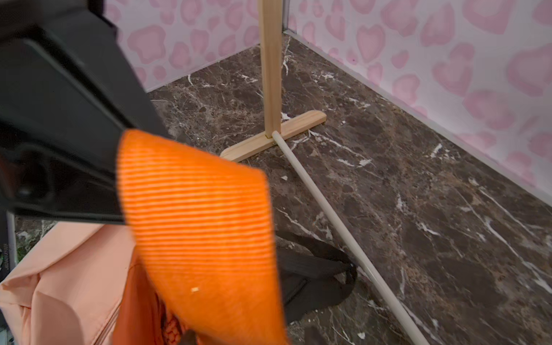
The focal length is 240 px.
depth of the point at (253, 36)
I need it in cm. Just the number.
74
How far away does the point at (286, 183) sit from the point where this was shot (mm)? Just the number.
416
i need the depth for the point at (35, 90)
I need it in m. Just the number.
0.06
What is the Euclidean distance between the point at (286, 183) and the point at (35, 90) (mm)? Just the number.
370
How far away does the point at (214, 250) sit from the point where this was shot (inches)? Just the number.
2
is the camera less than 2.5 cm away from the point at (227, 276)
No.
